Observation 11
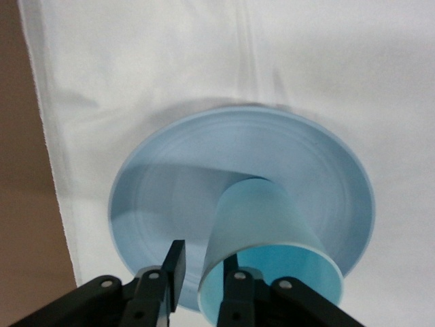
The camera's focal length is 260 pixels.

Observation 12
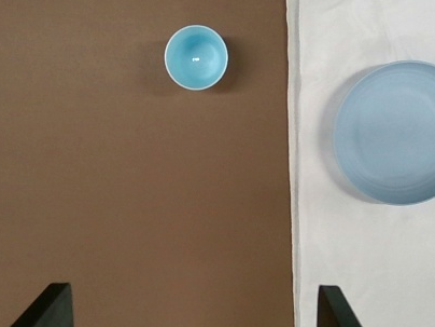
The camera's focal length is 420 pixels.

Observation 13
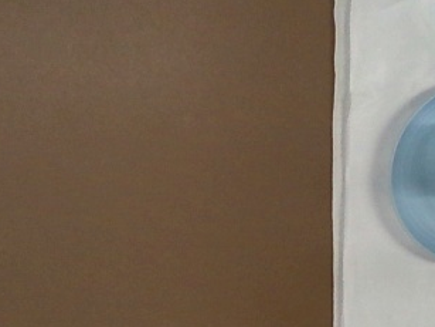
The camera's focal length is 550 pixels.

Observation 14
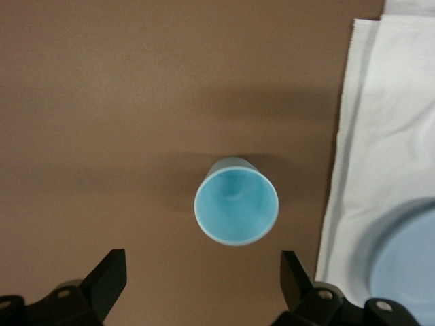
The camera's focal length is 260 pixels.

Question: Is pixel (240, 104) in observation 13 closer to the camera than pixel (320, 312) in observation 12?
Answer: No

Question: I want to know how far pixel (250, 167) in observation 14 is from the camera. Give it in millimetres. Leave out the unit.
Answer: 258

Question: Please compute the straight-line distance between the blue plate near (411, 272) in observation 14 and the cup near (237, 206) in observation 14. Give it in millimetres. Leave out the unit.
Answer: 254

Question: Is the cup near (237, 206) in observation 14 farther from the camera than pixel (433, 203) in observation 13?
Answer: No

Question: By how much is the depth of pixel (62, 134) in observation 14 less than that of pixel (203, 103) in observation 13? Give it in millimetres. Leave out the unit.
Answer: 295

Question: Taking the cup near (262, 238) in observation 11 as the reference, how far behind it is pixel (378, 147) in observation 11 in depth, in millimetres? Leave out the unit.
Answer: 63

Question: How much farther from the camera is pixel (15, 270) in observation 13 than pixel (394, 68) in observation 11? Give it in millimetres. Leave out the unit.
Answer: 471

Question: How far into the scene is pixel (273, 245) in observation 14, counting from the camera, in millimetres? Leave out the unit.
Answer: 343

